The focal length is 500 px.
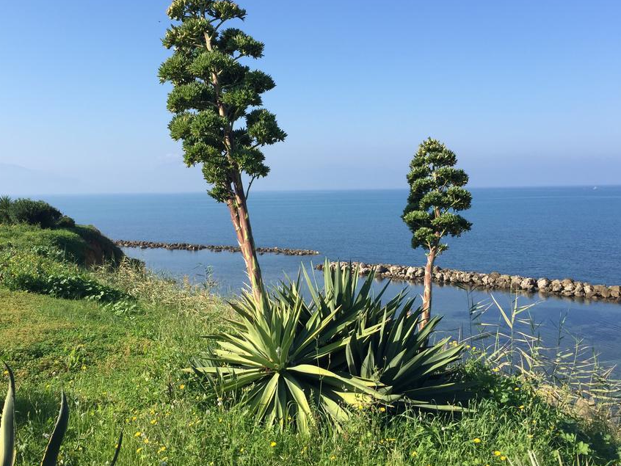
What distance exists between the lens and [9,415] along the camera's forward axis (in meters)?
2.11

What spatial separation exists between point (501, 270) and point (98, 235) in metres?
31.1

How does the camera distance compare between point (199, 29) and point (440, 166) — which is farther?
point (440, 166)

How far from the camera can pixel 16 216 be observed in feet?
77.2

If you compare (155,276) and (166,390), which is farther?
(155,276)

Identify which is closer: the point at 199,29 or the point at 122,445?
the point at 122,445

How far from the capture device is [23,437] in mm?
4265

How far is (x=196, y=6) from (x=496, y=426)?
32.4 feet

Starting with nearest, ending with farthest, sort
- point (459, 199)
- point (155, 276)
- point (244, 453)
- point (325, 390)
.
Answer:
point (244, 453), point (325, 390), point (155, 276), point (459, 199)

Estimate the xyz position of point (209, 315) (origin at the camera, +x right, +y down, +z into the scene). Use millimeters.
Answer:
(-2012, 1629, 9965)

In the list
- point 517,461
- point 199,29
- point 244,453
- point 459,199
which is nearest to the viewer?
point 517,461

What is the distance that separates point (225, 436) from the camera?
4284mm

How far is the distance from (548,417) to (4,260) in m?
14.5

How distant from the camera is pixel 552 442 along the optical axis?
513cm

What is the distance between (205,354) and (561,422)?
4.02 metres

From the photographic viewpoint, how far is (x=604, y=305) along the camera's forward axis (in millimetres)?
28412

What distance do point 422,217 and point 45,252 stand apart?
13772 mm

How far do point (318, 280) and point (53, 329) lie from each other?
20067 mm

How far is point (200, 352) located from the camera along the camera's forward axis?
21.8 feet

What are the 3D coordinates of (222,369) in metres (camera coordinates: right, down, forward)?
(-0.98, 1.50, 5.54)

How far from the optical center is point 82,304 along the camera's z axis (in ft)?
37.8

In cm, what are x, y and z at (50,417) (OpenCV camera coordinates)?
(-255, 180, 488)

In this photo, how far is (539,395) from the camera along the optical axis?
6524mm
